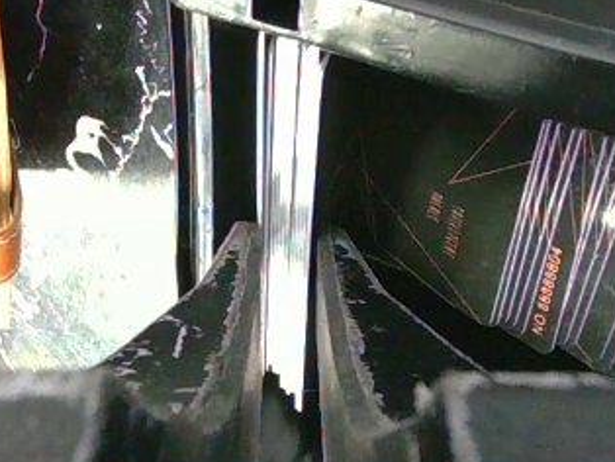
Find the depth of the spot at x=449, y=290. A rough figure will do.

Approx. 20 cm

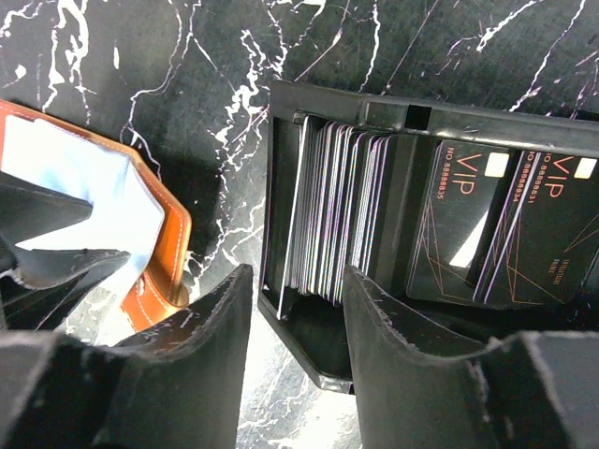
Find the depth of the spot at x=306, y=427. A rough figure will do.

Approx. 28 cm

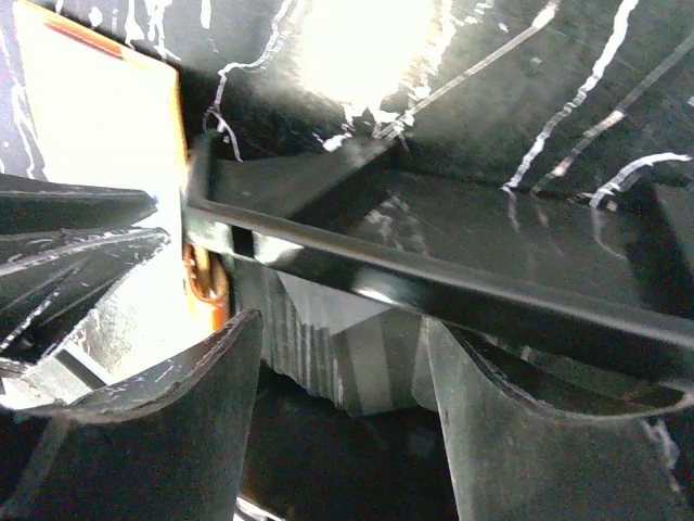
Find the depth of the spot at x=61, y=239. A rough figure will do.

Approx. 16 cm

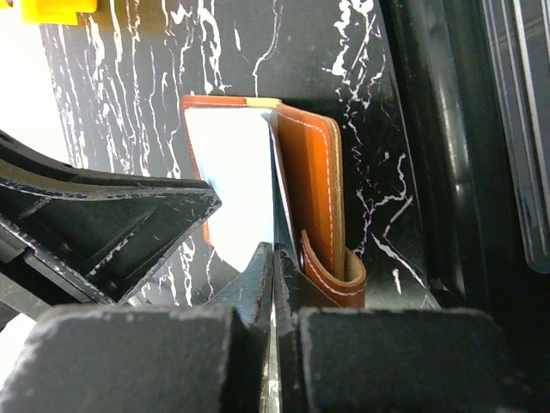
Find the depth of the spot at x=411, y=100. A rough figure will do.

Approx. 11 cm

